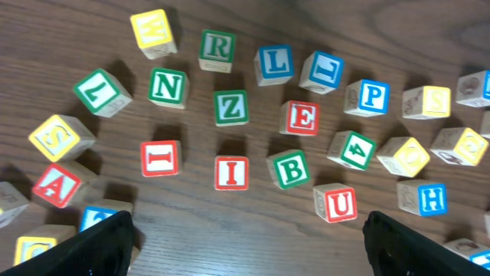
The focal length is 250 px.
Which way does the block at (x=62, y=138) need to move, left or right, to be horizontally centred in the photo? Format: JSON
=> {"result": "right"}
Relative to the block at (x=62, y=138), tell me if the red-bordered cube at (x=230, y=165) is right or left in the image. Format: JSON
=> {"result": "right"}
